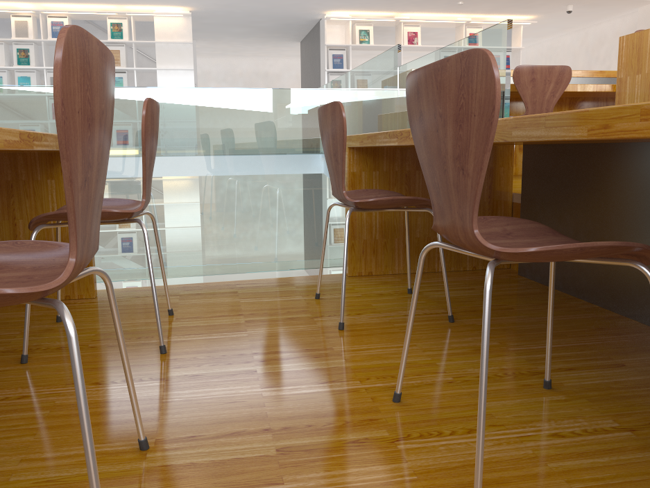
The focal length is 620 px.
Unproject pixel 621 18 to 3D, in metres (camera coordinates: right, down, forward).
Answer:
(4.15, -3.16, 8.69)

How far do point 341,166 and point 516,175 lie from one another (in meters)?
2.92

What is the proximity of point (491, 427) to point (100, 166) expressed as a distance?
0.88m

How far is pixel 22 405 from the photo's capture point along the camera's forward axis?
1.35m

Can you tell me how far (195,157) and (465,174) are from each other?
1.69 meters

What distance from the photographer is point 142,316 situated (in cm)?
207

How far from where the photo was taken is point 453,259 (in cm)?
276

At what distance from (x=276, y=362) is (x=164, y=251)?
42.7 inches

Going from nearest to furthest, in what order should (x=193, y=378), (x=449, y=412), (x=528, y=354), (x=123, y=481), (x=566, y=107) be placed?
(x=123, y=481)
(x=449, y=412)
(x=193, y=378)
(x=528, y=354)
(x=566, y=107)

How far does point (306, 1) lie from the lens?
7540 mm

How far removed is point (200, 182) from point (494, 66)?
1802 millimetres

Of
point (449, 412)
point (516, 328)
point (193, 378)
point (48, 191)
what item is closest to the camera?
point (449, 412)

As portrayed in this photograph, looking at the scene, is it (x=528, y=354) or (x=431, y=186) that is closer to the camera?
(x=431, y=186)

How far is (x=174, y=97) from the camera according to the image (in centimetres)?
244

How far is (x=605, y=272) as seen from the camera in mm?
2093

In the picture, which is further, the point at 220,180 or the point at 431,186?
the point at 220,180

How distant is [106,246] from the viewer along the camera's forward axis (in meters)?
2.45

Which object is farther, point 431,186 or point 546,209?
point 546,209

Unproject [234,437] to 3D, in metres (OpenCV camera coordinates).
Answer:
(-0.18, 0.38, 1.19)

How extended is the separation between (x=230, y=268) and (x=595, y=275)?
55.6 inches

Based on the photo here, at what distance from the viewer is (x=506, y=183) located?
2759 millimetres

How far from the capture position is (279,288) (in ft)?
8.11

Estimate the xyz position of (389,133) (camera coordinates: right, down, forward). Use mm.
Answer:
(209, -358, 2004)
